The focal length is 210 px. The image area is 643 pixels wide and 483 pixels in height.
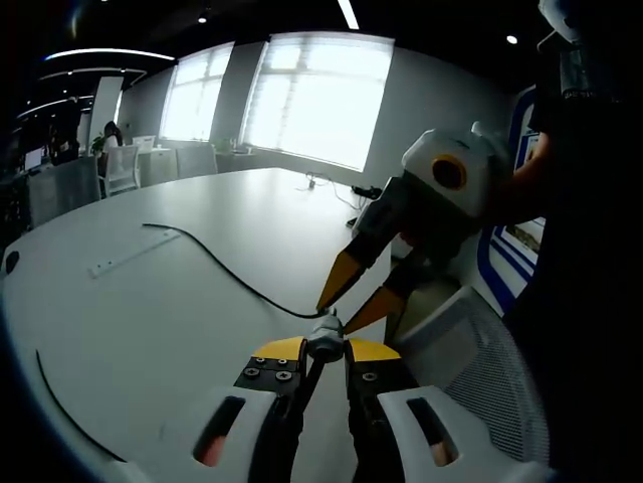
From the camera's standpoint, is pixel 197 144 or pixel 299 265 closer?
pixel 299 265

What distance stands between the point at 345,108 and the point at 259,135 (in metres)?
1.236

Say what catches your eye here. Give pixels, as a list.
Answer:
- cable gland [324,341]

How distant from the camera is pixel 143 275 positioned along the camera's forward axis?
0.324 metres

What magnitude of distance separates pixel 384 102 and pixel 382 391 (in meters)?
2.436

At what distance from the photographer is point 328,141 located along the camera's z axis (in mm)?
2316

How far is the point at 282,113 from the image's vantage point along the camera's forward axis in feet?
7.745

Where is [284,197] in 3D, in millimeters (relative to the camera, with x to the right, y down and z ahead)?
(-208, -239, 1071)

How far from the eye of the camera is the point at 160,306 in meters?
0.282

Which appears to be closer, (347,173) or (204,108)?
(347,173)

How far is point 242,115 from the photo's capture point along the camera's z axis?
250.9 cm

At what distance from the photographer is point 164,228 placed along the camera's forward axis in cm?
50.6

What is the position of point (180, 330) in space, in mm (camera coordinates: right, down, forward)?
(-230, 138, 260)

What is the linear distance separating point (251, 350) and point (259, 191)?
937 mm

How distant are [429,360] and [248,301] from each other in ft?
1.107

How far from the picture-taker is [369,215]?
17.4 cm

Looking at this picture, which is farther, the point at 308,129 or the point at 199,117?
the point at 199,117

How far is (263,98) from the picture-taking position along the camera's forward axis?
2364 mm
